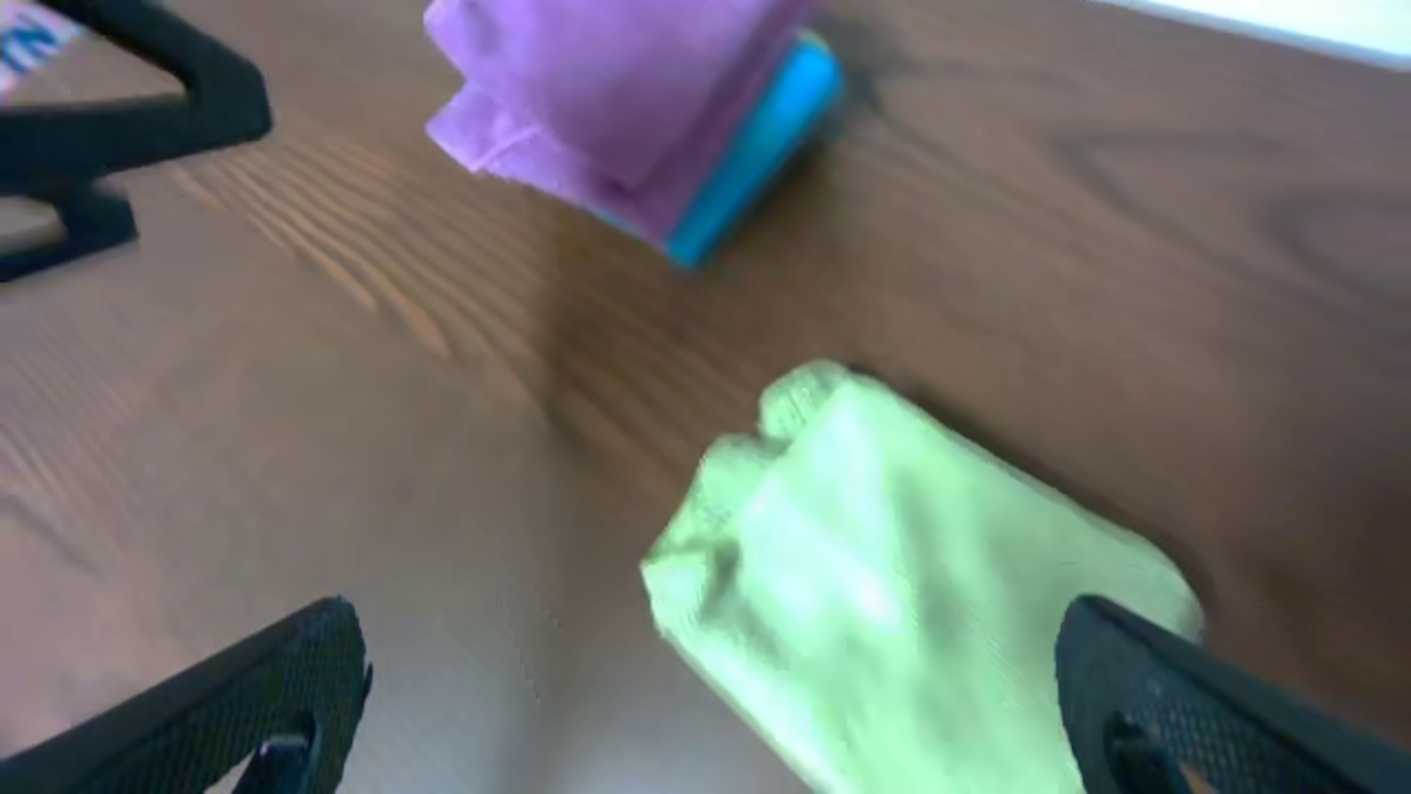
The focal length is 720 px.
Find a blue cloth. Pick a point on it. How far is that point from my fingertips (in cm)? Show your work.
Where the fingertips would meet: at (697, 656), depth ≈ 9.5 cm
Blue cloth: at (759, 135), depth ≈ 32.5 cm
Forward = object depth - fingertip depth = 32.5 - 9.5 = 23.0 cm
Right of the fingertips ≈ 2.8 cm
Down from the fingertips ≈ -15.2 cm
Distance = √(forward² + right² + down²) = √(23.0² + 2.8² + (-15.2)²) = 27.7 cm
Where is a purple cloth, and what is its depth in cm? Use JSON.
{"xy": [618, 89], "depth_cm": 30.2}
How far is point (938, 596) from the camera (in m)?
0.228
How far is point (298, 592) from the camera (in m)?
0.320
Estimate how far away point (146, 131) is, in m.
0.130
